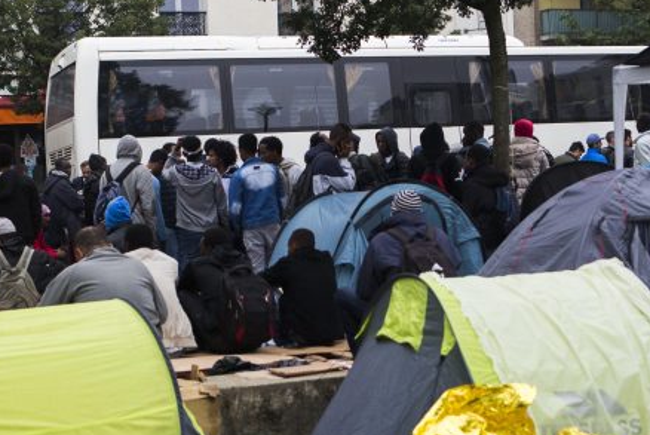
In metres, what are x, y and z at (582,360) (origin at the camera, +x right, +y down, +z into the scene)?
(1.42, 0.78, 7.12)

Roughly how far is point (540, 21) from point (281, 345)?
2976cm

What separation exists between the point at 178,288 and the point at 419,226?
1.92 meters

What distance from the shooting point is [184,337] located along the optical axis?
9.66 m

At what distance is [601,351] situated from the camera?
23.8ft

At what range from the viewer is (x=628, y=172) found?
414 inches

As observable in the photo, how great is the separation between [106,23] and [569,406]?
1964 centimetres

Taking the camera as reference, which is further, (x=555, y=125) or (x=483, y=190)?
(x=555, y=125)

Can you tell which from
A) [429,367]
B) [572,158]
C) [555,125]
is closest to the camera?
[429,367]

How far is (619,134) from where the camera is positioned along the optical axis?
14728mm

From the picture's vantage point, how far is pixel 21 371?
6207 millimetres

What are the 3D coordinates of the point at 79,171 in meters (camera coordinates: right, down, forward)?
(-3.92, -0.73, 20.65)

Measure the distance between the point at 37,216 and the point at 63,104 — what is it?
29.8ft

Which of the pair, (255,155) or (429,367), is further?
(255,155)

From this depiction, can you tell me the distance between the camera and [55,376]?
6271 mm

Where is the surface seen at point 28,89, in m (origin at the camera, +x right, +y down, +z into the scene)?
(-5.73, -2.47, 25.04)

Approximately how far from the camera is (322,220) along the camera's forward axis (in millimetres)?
12313

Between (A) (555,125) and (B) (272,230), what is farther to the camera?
(A) (555,125)

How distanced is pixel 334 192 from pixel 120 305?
19.2ft

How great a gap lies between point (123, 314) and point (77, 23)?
62.6 ft

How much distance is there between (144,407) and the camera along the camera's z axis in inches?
253

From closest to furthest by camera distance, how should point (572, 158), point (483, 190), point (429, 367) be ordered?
point (429, 367)
point (483, 190)
point (572, 158)

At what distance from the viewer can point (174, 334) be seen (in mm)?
9596
